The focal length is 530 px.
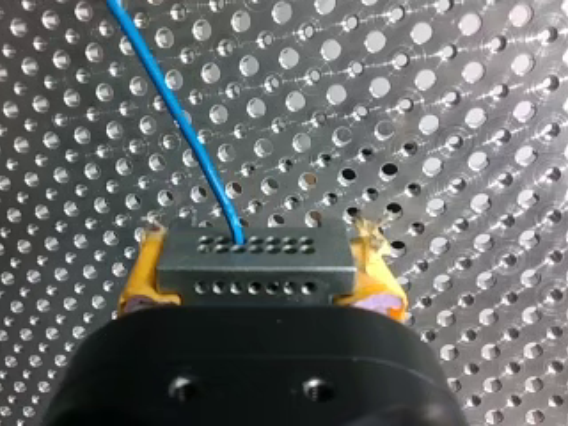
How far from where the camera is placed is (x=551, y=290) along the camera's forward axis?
0.870 ft

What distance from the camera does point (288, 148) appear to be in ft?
0.880

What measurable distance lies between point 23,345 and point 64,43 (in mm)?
200

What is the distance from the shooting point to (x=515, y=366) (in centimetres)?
28.1

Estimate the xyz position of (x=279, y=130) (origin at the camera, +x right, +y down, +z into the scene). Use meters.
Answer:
(-0.002, -0.041, 0.267)

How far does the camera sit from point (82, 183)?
29.9 centimetres

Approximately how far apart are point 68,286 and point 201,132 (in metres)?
0.135

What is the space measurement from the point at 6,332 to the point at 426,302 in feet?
0.886

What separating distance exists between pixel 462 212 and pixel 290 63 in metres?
0.109

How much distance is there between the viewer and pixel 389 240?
27.3 cm

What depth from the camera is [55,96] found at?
28.4 centimetres

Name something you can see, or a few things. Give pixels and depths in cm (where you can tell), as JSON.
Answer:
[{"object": "perforated table", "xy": [499, 134], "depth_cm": 25.0}, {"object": "blue cable", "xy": [180, 125]}, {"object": "grey connector", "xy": [251, 258]}]

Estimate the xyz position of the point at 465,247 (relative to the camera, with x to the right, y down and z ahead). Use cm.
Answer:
(8.9, 1.7, 26.6)

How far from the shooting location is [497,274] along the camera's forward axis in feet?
0.877

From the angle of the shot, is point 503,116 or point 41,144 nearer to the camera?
point 503,116

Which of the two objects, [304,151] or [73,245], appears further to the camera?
[73,245]

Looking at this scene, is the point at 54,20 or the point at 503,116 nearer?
the point at 503,116

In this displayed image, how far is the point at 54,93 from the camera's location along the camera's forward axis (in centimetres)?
28.4
